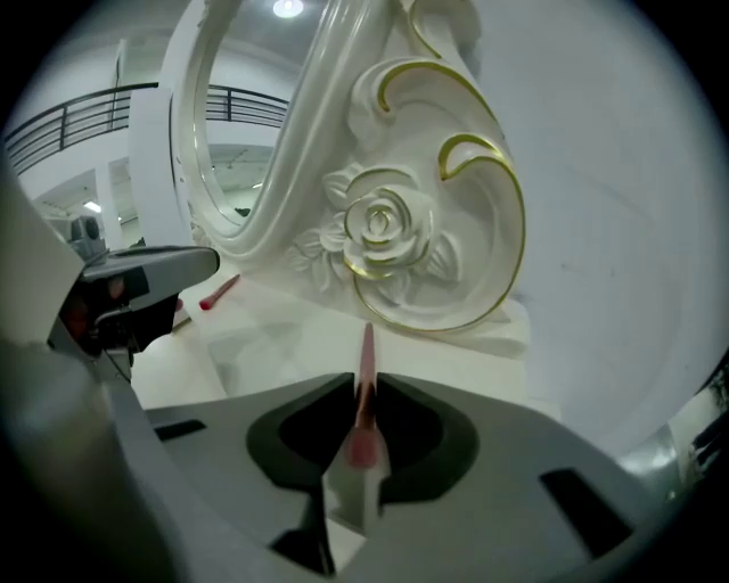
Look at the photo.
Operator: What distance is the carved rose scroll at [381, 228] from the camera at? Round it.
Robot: 4 in.
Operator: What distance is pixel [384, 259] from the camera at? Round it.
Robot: 4 in.
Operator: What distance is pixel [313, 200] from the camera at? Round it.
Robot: 5 in.
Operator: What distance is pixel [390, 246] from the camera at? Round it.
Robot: 4 in.
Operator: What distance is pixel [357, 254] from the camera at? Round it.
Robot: 5 in.
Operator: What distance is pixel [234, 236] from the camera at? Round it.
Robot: 8 in.
